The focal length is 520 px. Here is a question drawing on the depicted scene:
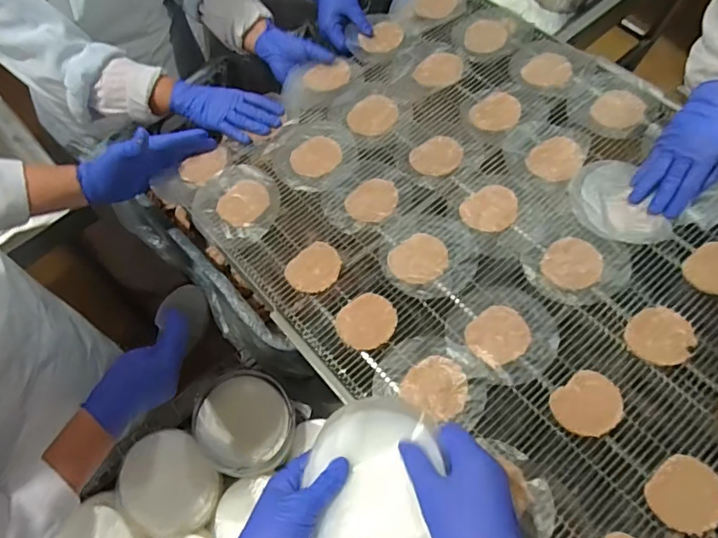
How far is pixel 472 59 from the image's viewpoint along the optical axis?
32.35 inches

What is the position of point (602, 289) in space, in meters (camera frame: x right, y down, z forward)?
(0.286, 0.024, 0.643)

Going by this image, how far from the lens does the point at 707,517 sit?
1.720 ft

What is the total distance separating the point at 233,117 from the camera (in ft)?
2.50

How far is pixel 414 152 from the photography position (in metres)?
0.74

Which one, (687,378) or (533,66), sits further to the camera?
(533,66)

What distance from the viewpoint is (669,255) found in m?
0.66

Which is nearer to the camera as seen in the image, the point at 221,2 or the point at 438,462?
the point at 438,462

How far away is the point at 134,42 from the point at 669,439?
38.63 inches

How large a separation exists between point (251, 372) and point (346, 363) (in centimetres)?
25.7

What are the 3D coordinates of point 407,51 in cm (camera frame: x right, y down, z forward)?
(7.5, -34.5, 83.5)

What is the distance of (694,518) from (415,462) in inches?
11.54

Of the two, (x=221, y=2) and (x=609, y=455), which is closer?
(x=609, y=455)

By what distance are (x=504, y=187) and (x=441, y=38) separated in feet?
0.99

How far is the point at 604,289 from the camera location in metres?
0.64

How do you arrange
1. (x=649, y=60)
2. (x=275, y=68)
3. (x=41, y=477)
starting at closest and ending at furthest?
(x=41, y=477), (x=275, y=68), (x=649, y=60)

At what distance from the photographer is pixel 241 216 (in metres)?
0.69

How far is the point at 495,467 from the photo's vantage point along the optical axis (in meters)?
0.43

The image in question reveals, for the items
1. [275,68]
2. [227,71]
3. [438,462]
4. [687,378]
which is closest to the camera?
[438,462]

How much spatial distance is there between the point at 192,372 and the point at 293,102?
472 mm

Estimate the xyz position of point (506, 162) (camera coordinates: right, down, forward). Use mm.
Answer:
(198, -146, 728)

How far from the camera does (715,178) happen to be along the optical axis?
674 mm

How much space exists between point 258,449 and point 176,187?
401 millimetres
